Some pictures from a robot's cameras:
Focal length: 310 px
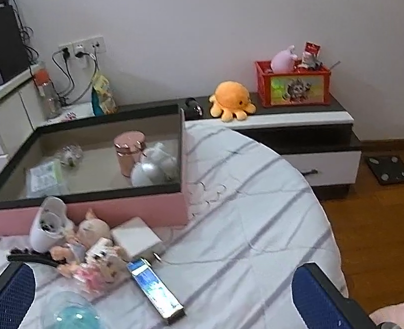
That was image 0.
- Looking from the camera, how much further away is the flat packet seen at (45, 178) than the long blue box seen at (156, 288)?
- 13.7 centimeters
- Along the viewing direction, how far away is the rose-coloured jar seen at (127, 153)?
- 42.2 centimeters
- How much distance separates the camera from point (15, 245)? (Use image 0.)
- 34.2 centimeters
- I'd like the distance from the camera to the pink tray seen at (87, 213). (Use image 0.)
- 34.0 centimeters
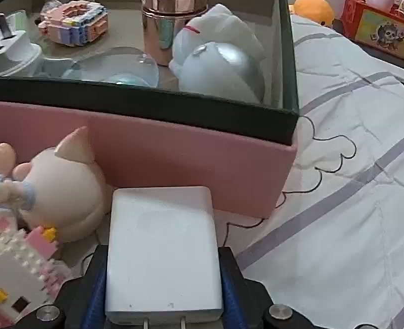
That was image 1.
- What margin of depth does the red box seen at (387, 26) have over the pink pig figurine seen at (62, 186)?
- 77.9 centimeters
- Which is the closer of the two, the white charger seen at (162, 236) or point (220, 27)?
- the white charger seen at (162, 236)
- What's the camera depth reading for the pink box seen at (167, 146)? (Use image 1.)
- 11.6 centimeters
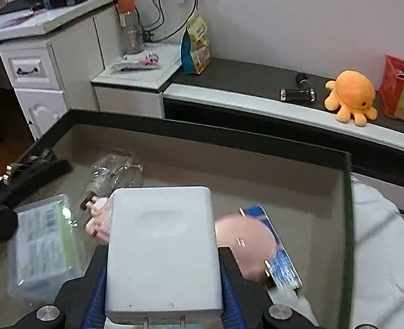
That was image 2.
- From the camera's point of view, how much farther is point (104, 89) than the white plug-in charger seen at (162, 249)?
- 102.2 centimeters
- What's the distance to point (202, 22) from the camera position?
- 115.9 centimeters
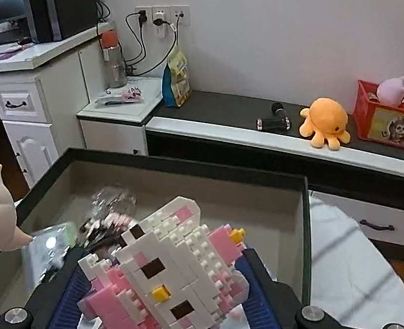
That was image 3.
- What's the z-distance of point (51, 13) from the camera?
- 98.2 centimeters
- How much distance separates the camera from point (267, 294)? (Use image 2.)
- 8.8 centimeters
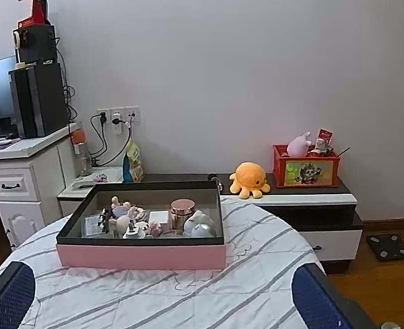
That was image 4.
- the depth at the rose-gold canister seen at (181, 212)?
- 56.1 centimeters
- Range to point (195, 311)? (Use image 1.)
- 9.2 centimeters
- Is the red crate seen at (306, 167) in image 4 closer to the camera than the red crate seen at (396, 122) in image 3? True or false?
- false
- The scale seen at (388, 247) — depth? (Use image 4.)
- 156.3 centimeters
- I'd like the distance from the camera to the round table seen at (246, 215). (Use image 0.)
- 35.9 centimeters
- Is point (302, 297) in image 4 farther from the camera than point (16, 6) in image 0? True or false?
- false
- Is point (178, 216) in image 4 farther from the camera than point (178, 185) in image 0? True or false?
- true
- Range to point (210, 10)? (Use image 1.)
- 16.5 centimeters
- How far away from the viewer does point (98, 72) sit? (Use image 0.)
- 145.1 centimeters
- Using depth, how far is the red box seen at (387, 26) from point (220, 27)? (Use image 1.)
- 108.1 centimeters
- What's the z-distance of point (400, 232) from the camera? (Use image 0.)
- 115.2 centimeters
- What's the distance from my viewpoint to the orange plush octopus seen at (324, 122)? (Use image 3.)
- 99.5 centimeters
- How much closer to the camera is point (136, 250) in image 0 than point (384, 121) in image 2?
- 62.8 centimeters
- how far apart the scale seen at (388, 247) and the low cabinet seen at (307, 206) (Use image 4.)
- 73.9 centimeters
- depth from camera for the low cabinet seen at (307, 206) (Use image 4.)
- 135.8 centimeters
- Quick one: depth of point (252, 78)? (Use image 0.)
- 151.3 centimeters
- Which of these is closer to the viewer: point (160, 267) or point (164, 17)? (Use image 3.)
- point (160, 267)
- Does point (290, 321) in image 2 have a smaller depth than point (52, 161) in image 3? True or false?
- true
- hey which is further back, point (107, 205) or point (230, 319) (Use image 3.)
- point (107, 205)
